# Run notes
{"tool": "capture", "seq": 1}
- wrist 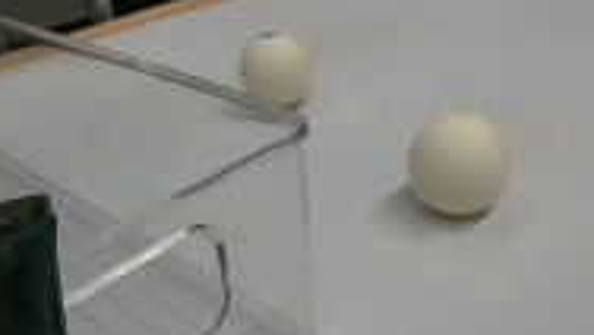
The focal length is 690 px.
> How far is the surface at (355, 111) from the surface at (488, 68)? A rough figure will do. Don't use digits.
ten centimetres
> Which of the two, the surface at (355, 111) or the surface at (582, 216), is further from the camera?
the surface at (355, 111)
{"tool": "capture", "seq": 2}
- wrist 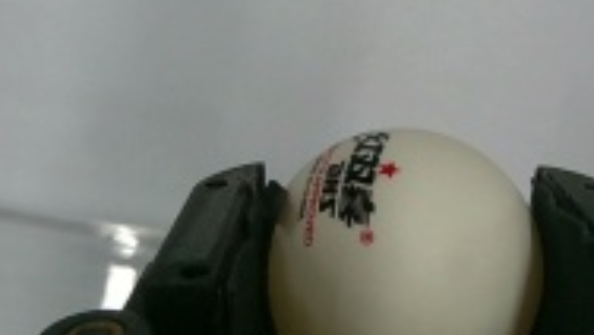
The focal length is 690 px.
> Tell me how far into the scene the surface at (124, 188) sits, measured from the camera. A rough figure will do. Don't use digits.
twenty-eight centimetres
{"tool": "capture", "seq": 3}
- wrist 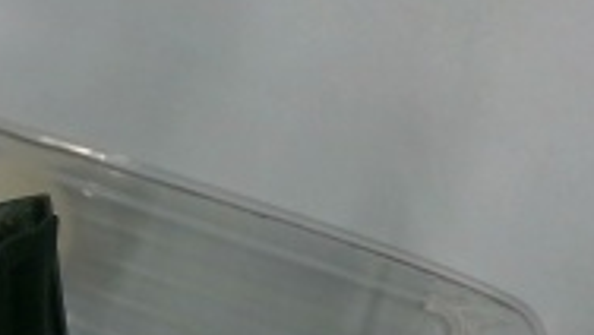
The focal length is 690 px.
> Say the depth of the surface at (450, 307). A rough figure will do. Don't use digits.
twenty centimetres
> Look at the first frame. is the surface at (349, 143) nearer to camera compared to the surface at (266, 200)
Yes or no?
no
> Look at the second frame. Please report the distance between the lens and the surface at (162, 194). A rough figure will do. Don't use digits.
twenty-eight centimetres
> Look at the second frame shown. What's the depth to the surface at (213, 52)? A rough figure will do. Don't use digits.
twenty-eight centimetres
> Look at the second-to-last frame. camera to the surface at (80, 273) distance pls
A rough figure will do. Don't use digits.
twenty-eight centimetres
